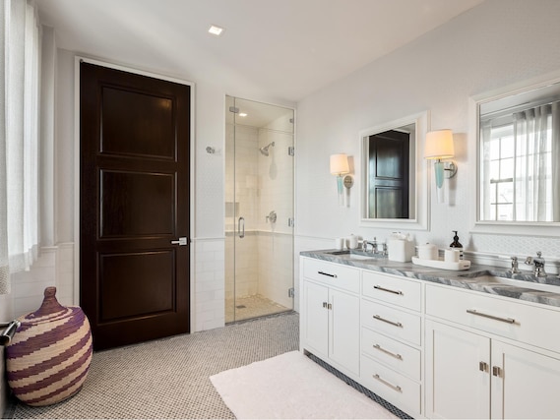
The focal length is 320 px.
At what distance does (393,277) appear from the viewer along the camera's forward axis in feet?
6.76

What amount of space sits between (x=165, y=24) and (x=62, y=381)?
256cm

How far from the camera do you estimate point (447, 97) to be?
7.68 ft

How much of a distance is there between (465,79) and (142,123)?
9.08ft

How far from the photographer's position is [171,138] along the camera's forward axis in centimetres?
327

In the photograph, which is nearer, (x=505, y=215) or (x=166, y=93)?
(x=505, y=215)

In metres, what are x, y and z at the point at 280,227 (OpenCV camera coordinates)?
(0.00, 0.22, 4.02)

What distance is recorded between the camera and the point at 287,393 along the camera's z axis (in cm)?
224

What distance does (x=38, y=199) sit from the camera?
249 centimetres

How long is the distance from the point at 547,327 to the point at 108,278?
3164 mm

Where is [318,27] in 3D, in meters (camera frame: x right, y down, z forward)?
(0.29, -1.38, 2.42)

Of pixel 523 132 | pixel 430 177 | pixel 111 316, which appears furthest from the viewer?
pixel 111 316

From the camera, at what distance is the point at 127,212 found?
9.99 ft

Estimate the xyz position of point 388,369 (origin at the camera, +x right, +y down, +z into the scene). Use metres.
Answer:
(0.70, 1.03, 2.07)

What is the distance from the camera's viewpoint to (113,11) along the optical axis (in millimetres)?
2263

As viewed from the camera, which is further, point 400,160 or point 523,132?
point 400,160

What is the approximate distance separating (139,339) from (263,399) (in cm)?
156

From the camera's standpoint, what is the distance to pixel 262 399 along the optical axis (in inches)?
85.1

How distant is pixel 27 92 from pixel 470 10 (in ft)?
9.82

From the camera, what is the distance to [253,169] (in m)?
3.87

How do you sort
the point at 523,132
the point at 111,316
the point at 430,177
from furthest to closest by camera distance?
the point at 111,316 > the point at 430,177 > the point at 523,132

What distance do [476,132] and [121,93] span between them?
3.00 m

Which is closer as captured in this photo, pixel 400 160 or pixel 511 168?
pixel 511 168
